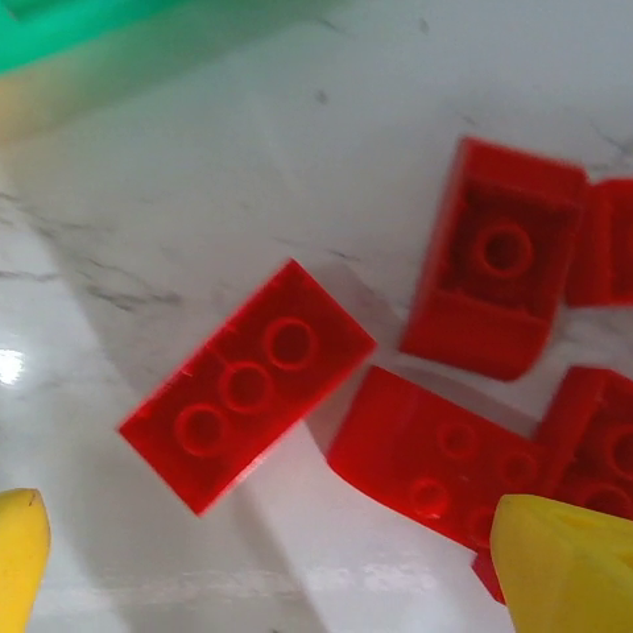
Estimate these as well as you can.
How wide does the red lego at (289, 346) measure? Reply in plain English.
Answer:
Around 3.0 centimetres across.
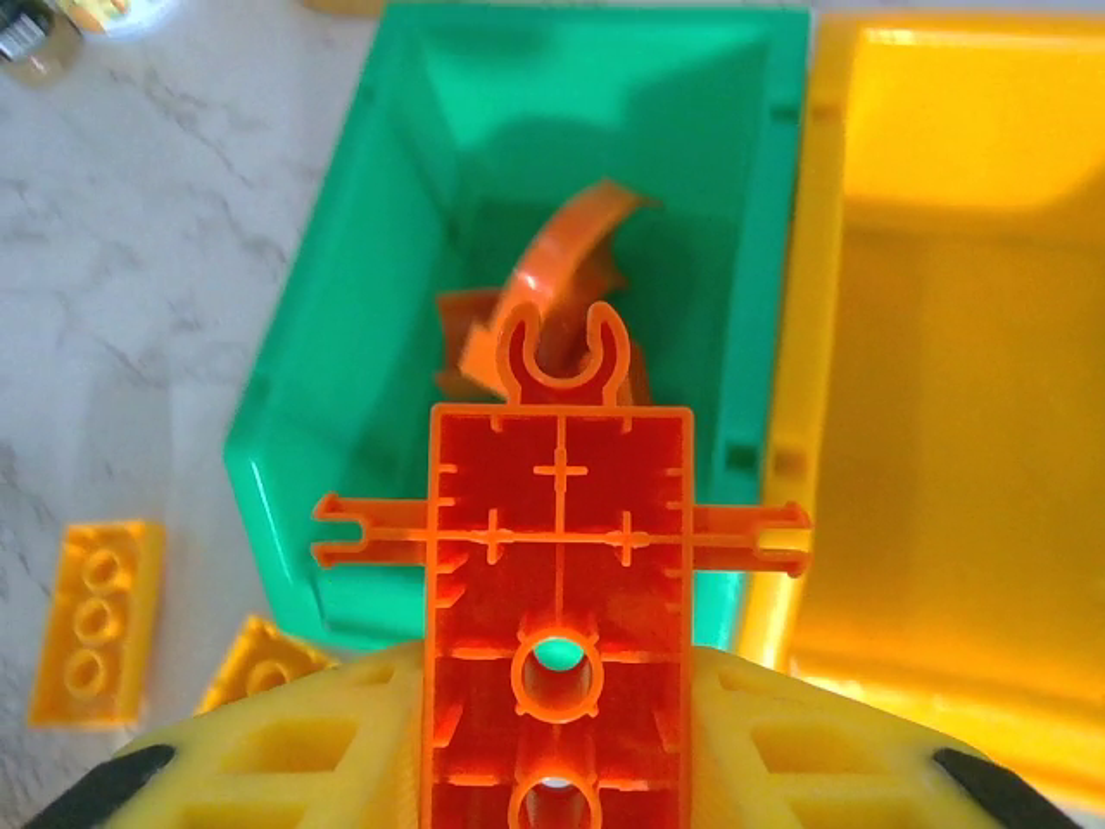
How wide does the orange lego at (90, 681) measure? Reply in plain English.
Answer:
Around 3.4 centimetres across.
